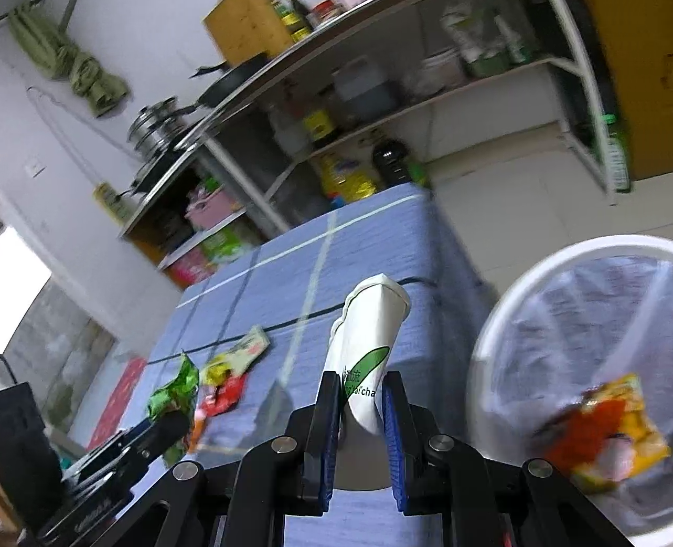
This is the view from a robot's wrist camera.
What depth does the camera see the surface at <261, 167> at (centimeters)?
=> It's roughly 106.0cm from the lens.
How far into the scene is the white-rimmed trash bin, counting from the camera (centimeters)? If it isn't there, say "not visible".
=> 23.1cm.
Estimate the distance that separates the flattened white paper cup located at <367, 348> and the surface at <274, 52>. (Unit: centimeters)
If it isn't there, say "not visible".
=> Just about 118.3cm.
